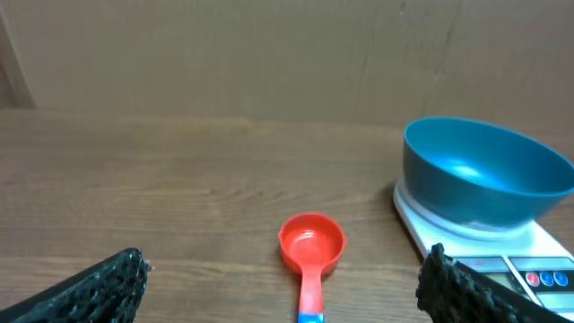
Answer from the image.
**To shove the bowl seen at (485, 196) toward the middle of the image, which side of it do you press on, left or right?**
right

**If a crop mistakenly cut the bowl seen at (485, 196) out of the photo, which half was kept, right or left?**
left

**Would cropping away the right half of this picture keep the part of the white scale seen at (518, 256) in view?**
no

